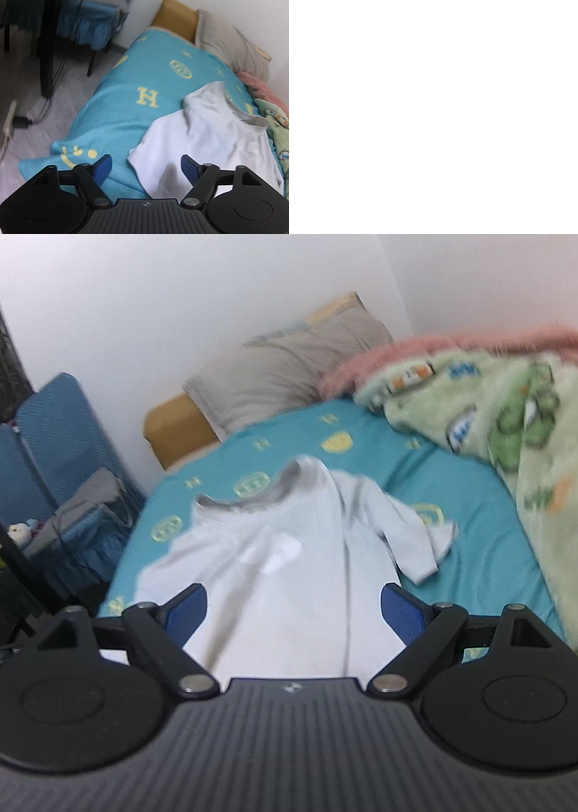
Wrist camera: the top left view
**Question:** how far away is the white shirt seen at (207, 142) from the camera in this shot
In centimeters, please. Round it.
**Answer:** 24 cm

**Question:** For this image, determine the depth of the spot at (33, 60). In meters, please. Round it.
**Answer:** 0.70 m

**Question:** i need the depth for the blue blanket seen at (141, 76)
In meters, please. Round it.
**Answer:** 0.34 m

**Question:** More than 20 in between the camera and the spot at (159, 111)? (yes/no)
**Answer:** no

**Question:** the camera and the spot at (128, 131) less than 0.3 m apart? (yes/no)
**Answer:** yes

